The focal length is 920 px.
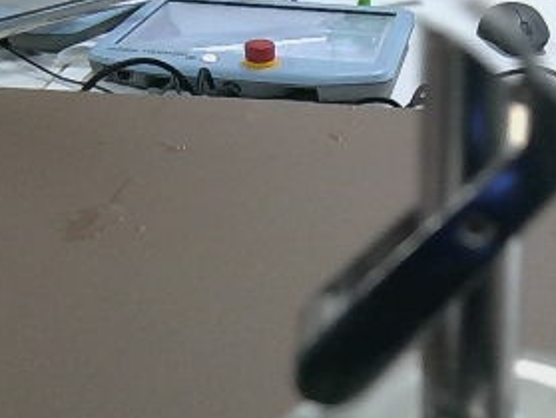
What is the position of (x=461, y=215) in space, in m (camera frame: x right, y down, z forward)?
(0.026, 0.001, 0.130)

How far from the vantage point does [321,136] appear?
1.873 feet

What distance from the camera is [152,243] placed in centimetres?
46.2

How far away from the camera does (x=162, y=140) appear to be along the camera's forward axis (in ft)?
1.86

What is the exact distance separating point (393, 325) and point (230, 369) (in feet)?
0.81

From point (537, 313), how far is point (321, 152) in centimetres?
19.4

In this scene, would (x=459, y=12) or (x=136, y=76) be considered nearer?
(x=136, y=76)

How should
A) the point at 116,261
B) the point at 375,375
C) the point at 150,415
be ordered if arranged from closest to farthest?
1. the point at 375,375
2. the point at 150,415
3. the point at 116,261

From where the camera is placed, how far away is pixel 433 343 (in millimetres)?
137

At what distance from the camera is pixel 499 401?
0.14 metres

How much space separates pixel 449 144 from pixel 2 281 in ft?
1.11

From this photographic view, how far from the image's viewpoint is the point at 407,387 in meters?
0.15

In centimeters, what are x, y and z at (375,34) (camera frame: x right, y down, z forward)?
(10.3, -18.3, 97.1)

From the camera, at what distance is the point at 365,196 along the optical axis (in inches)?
19.72

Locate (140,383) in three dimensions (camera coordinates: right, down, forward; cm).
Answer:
(-5.3, 6.8, 36.8)

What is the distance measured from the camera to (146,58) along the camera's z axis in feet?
2.86

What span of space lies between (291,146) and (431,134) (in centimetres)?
42.2

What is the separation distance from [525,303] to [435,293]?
0.29m

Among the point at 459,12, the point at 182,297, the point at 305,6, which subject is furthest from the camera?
the point at 459,12

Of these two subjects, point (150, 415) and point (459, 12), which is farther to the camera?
point (459, 12)

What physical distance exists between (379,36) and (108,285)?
1.975 ft

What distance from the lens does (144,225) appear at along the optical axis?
47.6 cm

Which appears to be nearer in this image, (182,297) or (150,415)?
(150,415)
